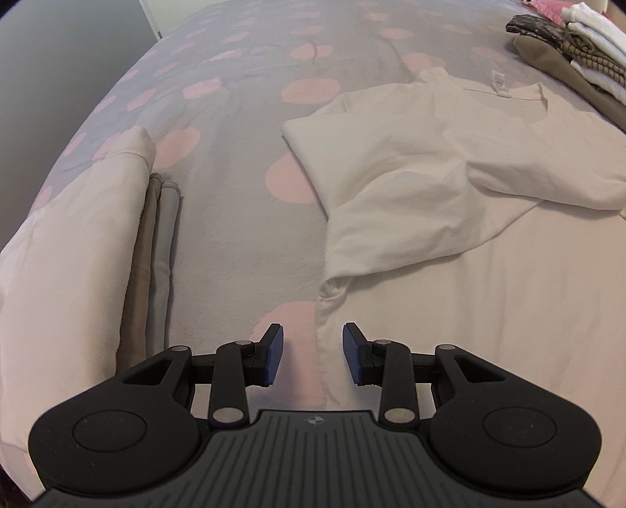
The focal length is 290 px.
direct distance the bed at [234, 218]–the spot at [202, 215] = 3.5 centimetres
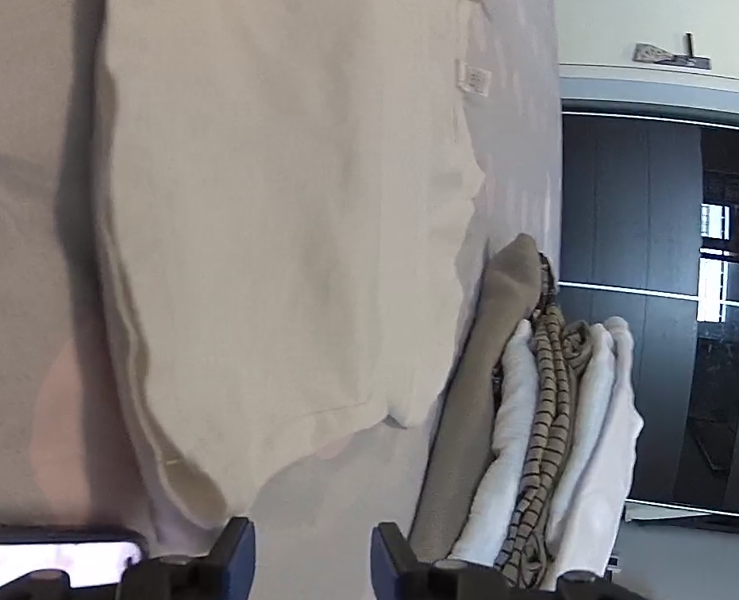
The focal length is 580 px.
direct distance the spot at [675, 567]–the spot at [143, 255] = 261.5 centimetres
